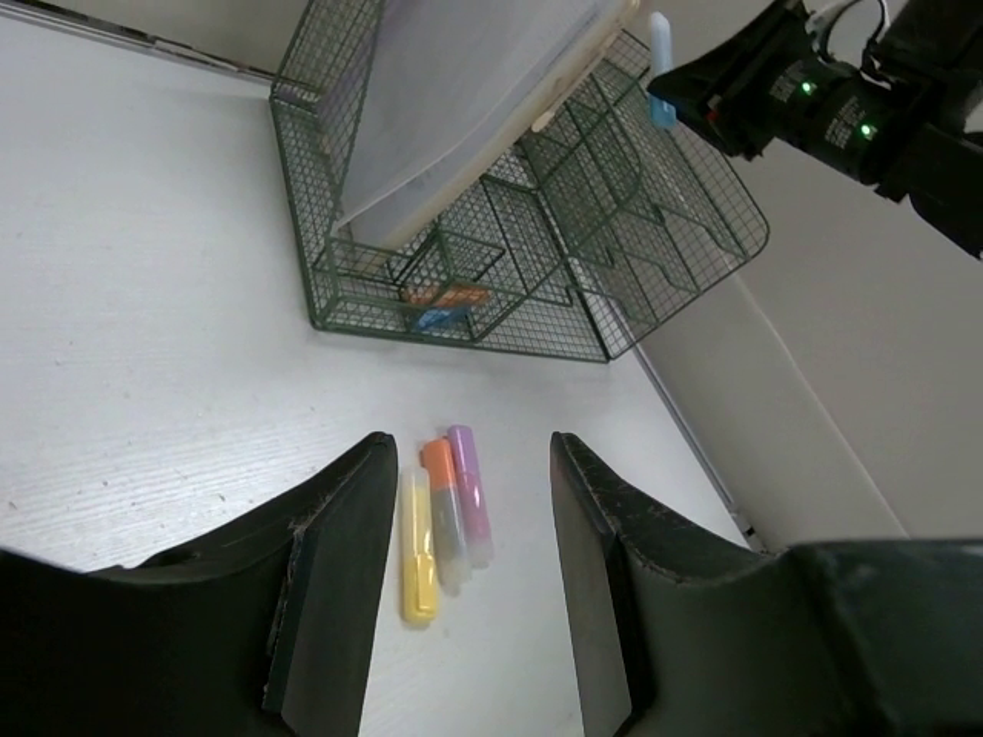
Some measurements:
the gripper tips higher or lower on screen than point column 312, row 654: Higher
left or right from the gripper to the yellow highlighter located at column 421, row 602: Left
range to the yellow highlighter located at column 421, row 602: 415 millimeters
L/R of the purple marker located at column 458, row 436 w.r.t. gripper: Left
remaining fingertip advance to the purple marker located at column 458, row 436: 204 millimeters
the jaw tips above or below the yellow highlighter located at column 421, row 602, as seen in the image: Above
